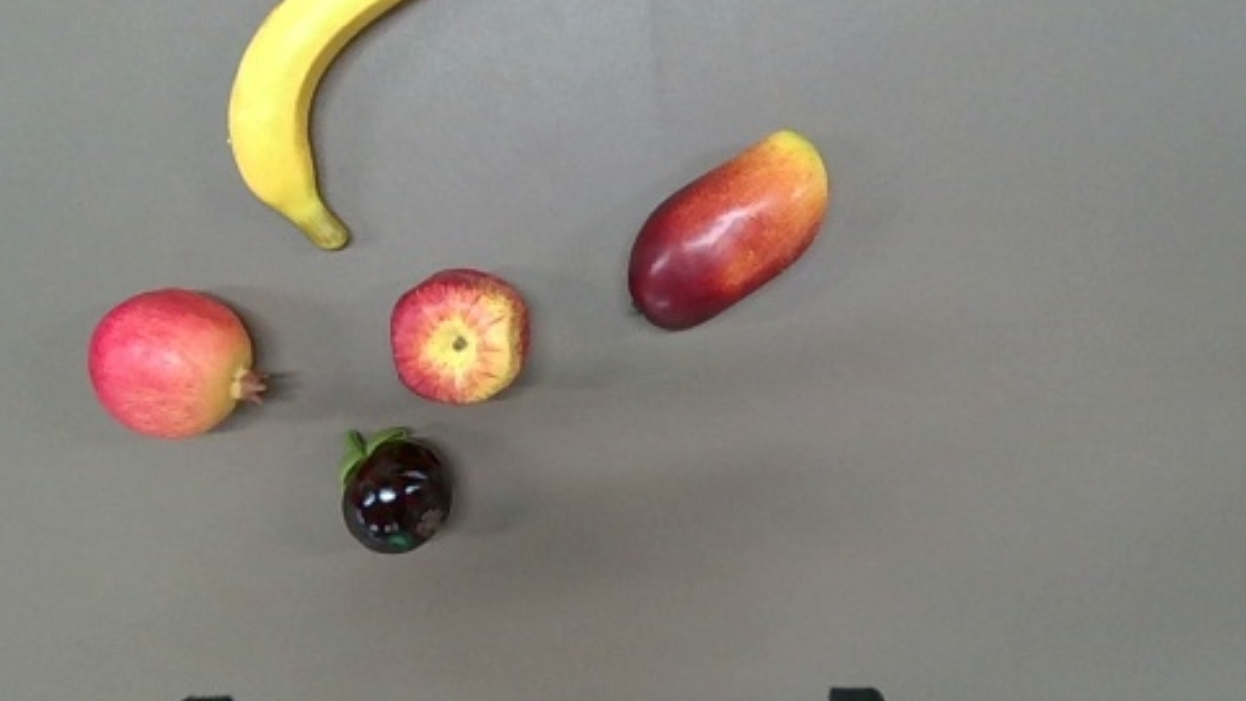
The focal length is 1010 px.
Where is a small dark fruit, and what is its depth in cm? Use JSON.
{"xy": [396, 479], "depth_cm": 52.4}
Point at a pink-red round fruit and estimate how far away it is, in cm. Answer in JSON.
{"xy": [171, 358], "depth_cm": 49.0}
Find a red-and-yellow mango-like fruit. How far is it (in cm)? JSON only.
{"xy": [735, 228], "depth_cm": 49.4}
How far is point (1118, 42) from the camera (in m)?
0.530
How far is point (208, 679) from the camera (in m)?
0.595
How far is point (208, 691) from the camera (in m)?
0.597
